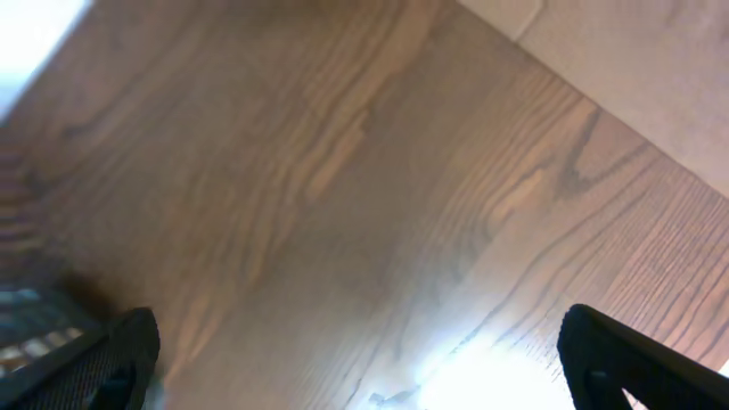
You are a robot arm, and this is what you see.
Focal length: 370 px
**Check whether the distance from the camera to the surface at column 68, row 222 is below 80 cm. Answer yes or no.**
Yes

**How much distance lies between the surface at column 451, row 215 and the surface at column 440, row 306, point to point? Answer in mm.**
~101 mm

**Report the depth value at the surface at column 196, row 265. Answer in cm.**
~41.7 cm

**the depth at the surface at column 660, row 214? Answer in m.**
~0.395 m

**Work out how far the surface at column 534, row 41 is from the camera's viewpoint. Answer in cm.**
~37.7 cm

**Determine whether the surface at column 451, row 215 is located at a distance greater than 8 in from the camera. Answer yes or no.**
Yes

